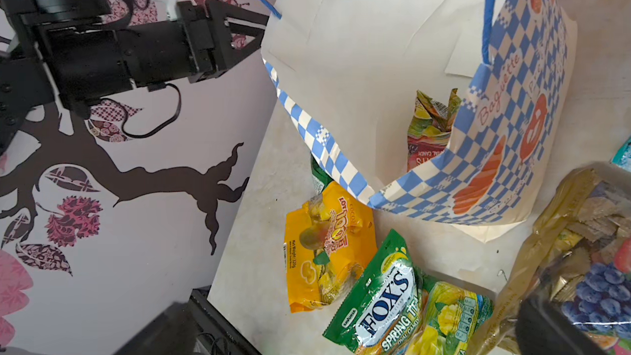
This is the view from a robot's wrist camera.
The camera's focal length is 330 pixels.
Prompt: The fruit-candy packet seen at (x=330, y=230), left of the hand or right of it?
Response: Left.

Prompt: What is the full left/right, up/down, forward/back move of the jaws toward the green packet seen at (x=406, y=319) (inches)?
Response: Right by 2.2 inches, then down by 10.6 inches, then forward by 7.6 inches.

Prompt: Is the bag seen at (x=376, y=31) right of the gripper or left of it?
Response: Right.

Prompt: find the forward offset of the bag seen at (x=376, y=31) from the fingertips along the tool axis
Measure in inches.
Response: 16.3 inches.

